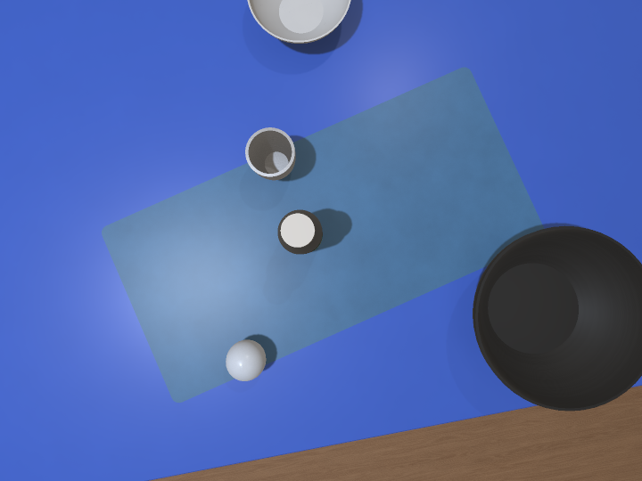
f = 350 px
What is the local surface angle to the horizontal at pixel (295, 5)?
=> Approx. 0°.
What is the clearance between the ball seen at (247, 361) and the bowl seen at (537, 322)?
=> Approx. 21.9 centimetres.
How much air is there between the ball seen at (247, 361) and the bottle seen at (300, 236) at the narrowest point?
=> Approx. 10.8 centimetres.
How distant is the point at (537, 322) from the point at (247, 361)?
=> Approx. 32.5 centimetres.
